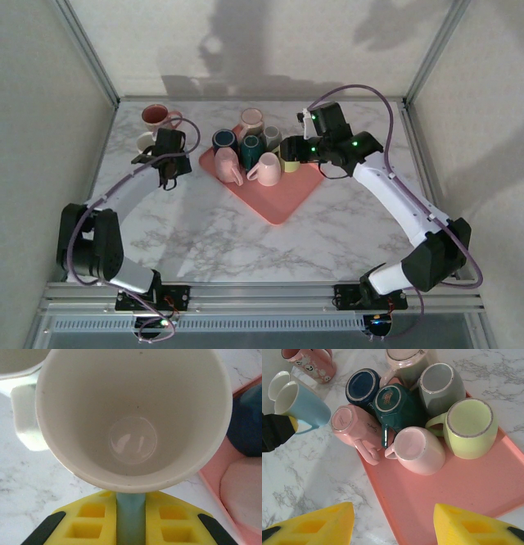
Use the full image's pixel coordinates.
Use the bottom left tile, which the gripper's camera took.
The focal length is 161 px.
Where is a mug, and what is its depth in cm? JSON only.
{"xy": [131, 402], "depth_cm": 12.3}
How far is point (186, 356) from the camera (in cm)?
7.7
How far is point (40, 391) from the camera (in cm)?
6.8
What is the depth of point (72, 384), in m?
0.084
